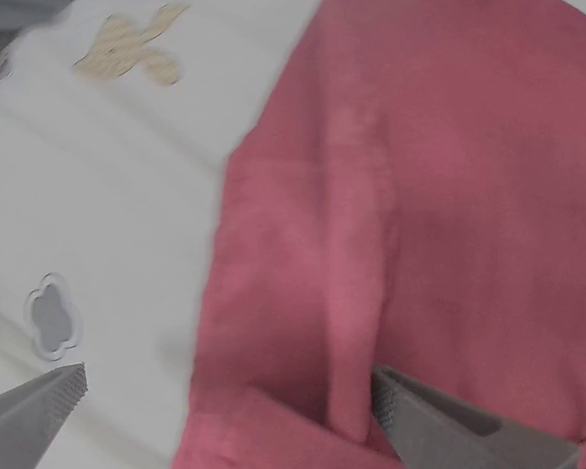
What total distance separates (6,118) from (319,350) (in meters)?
0.256

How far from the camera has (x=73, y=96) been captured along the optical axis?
0.435ft

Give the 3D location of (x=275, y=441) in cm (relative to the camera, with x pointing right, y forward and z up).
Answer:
(-0.2, 8.5, -6.9)

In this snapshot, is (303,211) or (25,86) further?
(25,86)

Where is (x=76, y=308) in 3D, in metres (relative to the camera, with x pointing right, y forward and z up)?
(-0.108, 0.117, -0.040)

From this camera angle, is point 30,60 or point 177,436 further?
point 30,60

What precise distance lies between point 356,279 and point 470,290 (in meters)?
0.045

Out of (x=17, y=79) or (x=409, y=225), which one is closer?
(x=409, y=225)

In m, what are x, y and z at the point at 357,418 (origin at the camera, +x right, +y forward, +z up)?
(0.023, 0.085, -0.058)

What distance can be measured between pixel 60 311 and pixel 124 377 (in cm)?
5.2

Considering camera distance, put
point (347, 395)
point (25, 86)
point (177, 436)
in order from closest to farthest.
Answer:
1. point (347, 395)
2. point (177, 436)
3. point (25, 86)

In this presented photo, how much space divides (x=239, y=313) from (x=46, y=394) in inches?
2.70

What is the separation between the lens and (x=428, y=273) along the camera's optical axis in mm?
102

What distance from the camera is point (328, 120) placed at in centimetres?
10.9

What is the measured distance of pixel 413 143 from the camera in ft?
0.356

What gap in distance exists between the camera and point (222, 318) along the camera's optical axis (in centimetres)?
10.4

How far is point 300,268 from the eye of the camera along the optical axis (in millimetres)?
102

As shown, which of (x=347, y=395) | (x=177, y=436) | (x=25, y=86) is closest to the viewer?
(x=347, y=395)

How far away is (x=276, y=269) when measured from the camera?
4.03 inches

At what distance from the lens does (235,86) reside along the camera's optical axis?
128 millimetres

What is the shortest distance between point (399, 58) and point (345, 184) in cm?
6.5

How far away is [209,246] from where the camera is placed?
0.388 ft

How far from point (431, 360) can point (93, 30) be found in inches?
10.42
